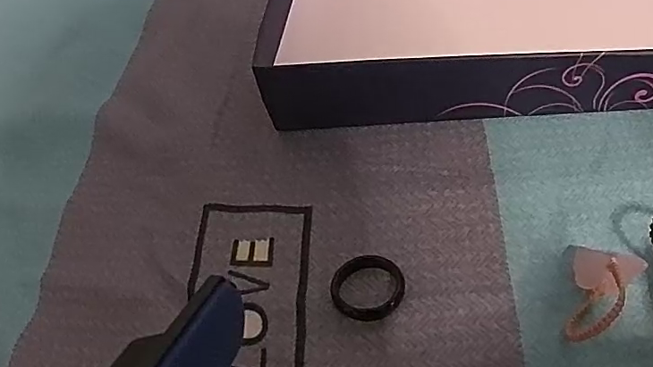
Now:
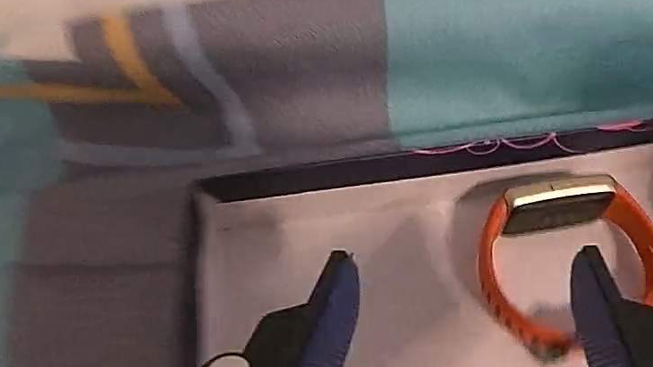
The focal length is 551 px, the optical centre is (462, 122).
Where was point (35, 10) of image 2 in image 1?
out of view
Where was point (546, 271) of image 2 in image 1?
out of view
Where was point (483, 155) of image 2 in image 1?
out of view
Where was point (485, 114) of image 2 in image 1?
out of view
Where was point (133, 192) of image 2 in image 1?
out of view
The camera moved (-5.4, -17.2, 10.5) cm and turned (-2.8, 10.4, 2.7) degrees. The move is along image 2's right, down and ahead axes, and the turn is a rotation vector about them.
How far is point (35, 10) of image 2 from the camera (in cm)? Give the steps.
Match in image 1: out of view, so can't triangulate
Estimated depth ~ 18.3 cm
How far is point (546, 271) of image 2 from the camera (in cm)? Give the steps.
Match in image 1: out of view, so can't triangulate
Estimated depth ~ 18.8 cm
